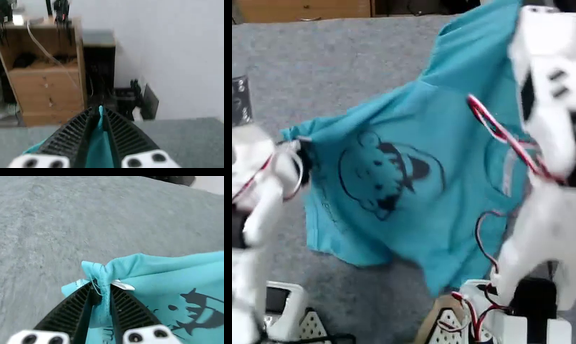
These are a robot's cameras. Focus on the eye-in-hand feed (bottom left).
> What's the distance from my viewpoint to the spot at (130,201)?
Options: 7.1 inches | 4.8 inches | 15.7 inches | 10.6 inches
15.7 inches
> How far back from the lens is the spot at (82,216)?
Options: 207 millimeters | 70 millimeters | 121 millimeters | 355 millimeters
355 millimeters
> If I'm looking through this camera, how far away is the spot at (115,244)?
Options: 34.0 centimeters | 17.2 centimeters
34.0 centimeters
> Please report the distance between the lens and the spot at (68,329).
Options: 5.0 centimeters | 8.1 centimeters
8.1 centimeters
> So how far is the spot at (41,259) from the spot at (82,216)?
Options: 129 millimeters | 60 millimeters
129 millimeters
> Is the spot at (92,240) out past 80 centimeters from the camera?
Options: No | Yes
No
